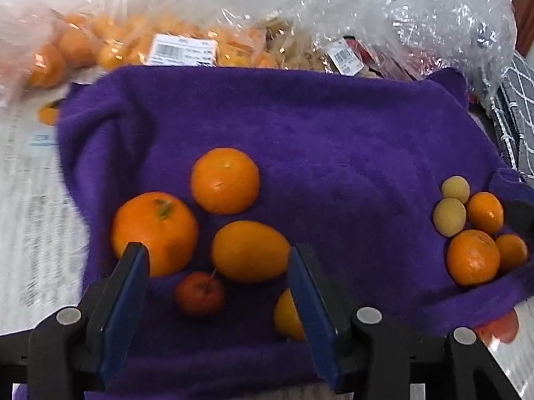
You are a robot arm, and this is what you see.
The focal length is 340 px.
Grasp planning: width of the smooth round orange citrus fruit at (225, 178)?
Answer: Somewhere near 4 centimeters.
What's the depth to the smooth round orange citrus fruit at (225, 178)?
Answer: Somewhere near 19 centimeters.
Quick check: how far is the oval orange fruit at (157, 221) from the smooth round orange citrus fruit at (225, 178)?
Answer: Close to 5 centimeters.
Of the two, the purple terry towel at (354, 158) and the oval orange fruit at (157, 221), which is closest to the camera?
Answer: Looks like the oval orange fruit.
